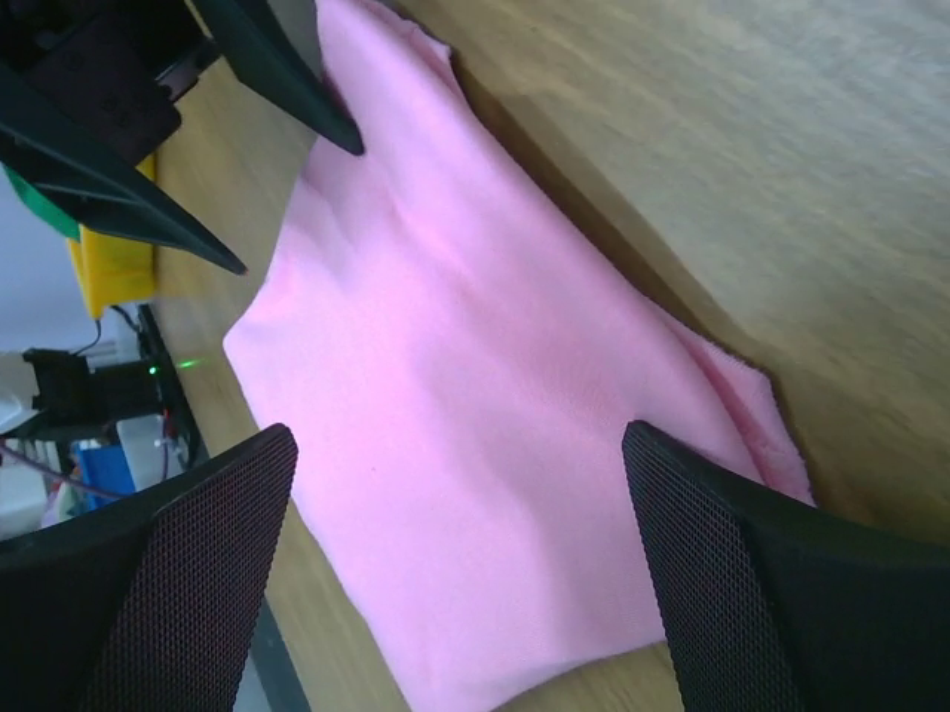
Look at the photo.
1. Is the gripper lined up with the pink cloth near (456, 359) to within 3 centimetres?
Yes.
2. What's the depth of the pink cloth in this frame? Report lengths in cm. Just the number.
18.7
